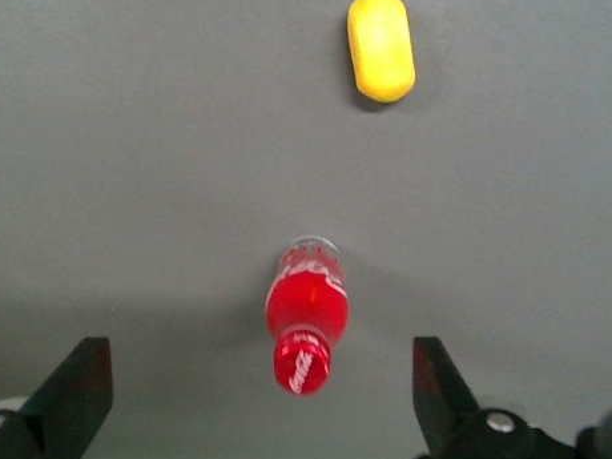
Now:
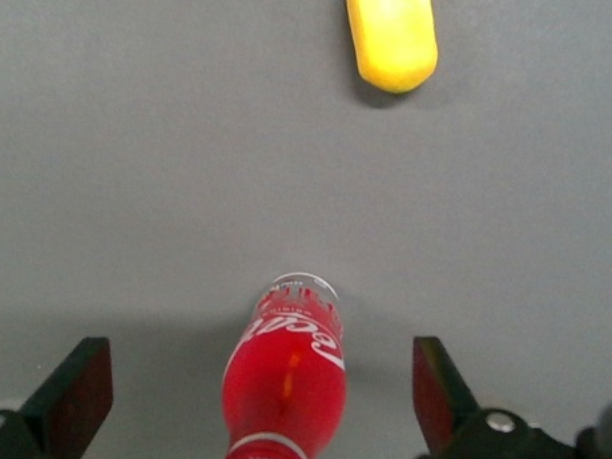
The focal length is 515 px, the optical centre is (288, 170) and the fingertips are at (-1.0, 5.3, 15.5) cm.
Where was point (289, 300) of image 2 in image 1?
[307, 254]
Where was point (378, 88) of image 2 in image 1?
[371, 99]
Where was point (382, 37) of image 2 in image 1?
[374, 63]
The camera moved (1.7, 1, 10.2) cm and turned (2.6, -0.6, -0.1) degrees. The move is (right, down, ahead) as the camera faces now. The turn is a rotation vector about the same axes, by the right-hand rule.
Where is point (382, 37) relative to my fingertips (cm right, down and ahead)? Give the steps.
In image 1: (374, 63)
Lens distortion: small
Without the rotation = (374, 63) rotated by (-2.6, 0.6, 0.1) degrees = (379, 87)
Shift in y = 87 - 37 = 50 px
Pixels from centre = 87 - 170 = -83 px
Depth = (focal length * move down - pixels from centre * move ahead) / shift = (515 * 1 - (-83) * 10.2) / 50 = (515 - (-846.6)) / 50 = 1361.6 / 50 = 27.2 cm
Right of the camera = (x - centre x) * depth / focal length = (382 - 288) * 27.2 / 515 = 5.0 cm
Down from the camera = (y - centre y) * depth / focal length = (37 - 170) * 27.2 / 515 = -7.0 cm
From the fingertips = (right, down, depth) - fingertips = (5.0, -7.0, 27.2) - (-1.0, 5.3, 15.5) = (6.0, -12.3, 11.7) cm
Between the fingers? no
